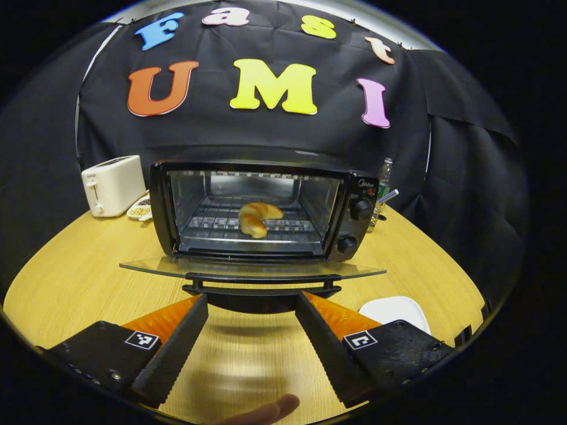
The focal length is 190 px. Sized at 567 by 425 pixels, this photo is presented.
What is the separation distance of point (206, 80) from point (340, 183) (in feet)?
2.07

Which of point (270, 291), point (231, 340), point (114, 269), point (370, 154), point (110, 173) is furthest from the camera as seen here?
point (370, 154)

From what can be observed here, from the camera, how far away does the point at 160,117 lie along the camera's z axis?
479 millimetres

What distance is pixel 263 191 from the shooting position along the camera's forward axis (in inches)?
17.72

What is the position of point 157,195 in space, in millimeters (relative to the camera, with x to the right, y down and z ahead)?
(-162, -26, 204)

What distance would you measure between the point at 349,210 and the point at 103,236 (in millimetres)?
495

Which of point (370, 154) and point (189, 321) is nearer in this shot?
point (189, 321)

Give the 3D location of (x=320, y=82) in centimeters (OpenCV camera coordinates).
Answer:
(17.0, -57.1, 55.9)

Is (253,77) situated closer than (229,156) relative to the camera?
No

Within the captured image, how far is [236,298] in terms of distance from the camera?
13.0 centimetres

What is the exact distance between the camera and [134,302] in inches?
6.84

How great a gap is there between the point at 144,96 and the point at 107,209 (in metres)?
0.51

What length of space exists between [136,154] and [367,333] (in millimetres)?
790

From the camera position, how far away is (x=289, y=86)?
54.8 cm

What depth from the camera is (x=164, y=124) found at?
496 millimetres

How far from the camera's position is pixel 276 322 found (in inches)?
7.95

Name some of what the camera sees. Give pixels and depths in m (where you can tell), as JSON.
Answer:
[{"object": "oven", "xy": [263, 206], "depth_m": 0.323}, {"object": "handle", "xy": [260, 283]}, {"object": "table", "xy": [74, 277]}]

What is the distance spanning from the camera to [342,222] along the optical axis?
26.6 cm
